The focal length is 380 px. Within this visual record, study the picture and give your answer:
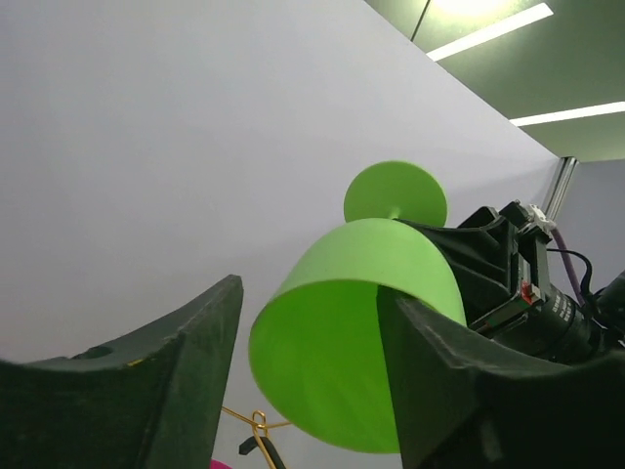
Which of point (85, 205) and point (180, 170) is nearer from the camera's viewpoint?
point (85, 205)

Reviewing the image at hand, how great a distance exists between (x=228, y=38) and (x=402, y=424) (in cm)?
59.3

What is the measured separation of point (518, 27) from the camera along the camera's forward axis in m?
2.027

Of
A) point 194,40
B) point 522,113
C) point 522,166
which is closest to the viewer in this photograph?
point 194,40

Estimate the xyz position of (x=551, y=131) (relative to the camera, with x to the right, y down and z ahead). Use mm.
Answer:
(1667, -764, 2647)

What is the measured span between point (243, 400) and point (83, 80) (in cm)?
53.1

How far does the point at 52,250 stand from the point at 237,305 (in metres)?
0.471

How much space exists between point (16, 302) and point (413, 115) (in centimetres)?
69.6

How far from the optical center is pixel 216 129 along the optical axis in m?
0.566

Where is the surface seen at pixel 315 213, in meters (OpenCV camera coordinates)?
(0.002, -0.045, 0.654)

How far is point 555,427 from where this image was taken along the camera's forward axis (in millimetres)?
45

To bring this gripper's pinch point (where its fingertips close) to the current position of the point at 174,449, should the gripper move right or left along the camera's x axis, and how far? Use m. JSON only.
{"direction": "left", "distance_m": 0.026}

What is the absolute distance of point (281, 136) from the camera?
0.613m

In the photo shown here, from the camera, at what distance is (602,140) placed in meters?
2.521

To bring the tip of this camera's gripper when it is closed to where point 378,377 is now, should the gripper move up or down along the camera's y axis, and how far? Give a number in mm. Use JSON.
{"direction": "down", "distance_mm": 43}

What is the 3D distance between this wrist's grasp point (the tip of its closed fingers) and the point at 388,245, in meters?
0.039

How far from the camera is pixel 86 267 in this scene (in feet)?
1.680

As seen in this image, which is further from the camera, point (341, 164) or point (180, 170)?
point (341, 164)

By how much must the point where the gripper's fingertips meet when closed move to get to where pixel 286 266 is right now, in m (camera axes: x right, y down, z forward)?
(-0.044, 0.026, 0.491)

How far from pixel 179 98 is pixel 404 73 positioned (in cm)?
41.1

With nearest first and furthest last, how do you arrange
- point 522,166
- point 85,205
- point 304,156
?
point 85,205
point 304,156
point 522,166

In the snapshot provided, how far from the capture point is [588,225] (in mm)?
813

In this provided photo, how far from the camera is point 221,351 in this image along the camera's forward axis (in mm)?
117

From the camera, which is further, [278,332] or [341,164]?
[341,164]

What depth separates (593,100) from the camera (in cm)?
227.0

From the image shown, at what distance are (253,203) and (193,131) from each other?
0.138 metres

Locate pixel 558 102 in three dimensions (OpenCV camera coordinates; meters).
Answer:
(1.549, -0.877, 2.387)
